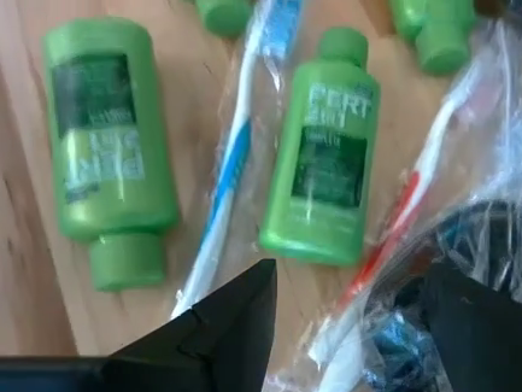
the 3d offset from hand to the blue toothbrush packet at (x=232, y=179) in hand frame
(Unit: centimetres) Left: 4.5 cm / up: 1.7 cm / forward: 5.6 cm
how far do the fingers have to go forward to get to the bagged toothbrush at (x=382, y=257)
(Unit: centimetres) 5.3 cm
Which way, and how far, should the hand shift sideways to be centered on the bagged toothbrush at (x=382, y=257), in centimetres? Right: 1.7 cm
